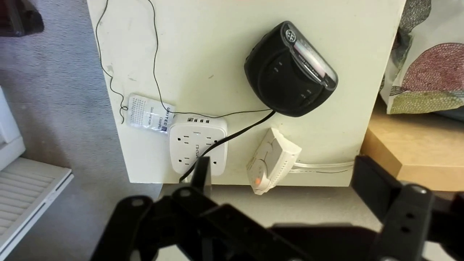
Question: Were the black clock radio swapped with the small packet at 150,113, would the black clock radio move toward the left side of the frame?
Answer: yes

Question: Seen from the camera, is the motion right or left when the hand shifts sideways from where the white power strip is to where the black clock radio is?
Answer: right

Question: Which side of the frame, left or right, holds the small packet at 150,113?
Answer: left

